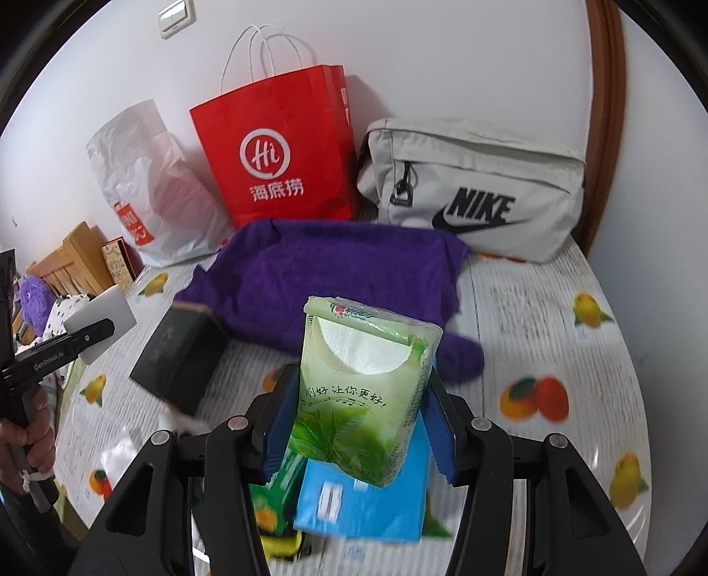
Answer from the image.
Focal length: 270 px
Say which is nearer to the lens: pixel 352,235 or pixel 147,408.
Options: pixel 352,235 | pixel 147,408
pixel 147,408
From pixel 147,408, how far is pixel 261,77?
Options: 48.4 inches | 32.7 inches | 22.1 inches | 14.9 inches
22.1 inches
Which one is more distant from the lens: pixel 387,351 or pixel 423,246?
Options: pixel 387,351 | pixel 423,246
pixel 423,246
